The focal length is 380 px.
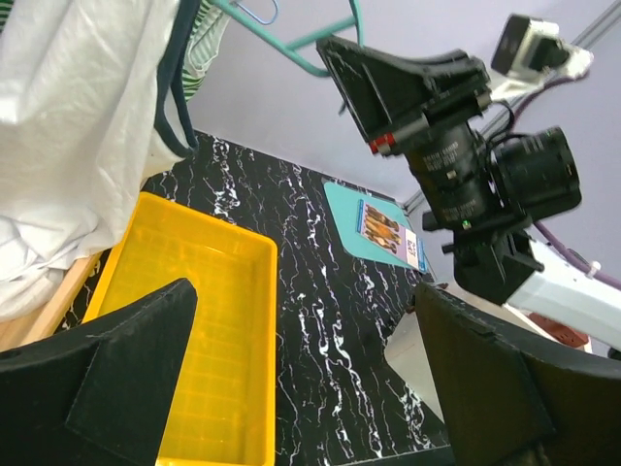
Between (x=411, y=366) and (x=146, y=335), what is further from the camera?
(x=411, y=366)

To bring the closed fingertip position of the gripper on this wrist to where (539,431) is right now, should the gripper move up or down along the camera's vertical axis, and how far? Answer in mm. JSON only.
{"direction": "down", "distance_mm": 18}

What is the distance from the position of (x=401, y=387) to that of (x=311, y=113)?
25.12 inches

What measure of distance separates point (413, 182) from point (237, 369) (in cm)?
86.2

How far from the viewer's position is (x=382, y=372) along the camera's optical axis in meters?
0.716

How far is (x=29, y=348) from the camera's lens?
0.074 m

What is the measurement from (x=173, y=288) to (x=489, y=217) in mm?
304

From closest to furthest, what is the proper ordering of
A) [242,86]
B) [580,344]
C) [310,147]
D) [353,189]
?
[580,344] < [242,86] < [310,147] < [353,189]

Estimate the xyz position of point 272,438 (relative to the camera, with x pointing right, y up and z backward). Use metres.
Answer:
(-0.048, -0.246, -0.458)

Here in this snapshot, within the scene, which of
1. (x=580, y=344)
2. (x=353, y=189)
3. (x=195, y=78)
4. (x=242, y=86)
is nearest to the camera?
(x=195, y=78)

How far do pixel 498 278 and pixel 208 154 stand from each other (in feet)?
2.186

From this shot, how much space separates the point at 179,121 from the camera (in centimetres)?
37.2

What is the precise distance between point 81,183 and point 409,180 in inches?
37.90

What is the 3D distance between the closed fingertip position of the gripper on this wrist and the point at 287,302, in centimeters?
55.5

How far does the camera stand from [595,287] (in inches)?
13.92

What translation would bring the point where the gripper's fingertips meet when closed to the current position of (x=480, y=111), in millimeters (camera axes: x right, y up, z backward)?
(127, 112, -129)

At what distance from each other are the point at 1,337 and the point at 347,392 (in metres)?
0.490

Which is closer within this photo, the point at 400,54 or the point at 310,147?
the point at 400,54

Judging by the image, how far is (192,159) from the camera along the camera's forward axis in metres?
0.795

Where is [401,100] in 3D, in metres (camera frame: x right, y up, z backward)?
(0.069, 0.105, -0.292)

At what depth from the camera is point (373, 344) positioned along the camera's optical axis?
0.748 meters

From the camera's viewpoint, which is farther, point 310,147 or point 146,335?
point 310,147

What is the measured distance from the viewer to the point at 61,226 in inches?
17.92

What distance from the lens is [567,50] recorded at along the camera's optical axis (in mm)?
270

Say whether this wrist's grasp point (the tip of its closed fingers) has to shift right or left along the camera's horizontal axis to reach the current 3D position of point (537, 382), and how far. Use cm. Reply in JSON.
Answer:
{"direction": "right", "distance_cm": 4.5}

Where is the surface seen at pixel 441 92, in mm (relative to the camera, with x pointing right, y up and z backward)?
(97, 108, -283)

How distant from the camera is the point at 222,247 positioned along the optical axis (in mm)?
665
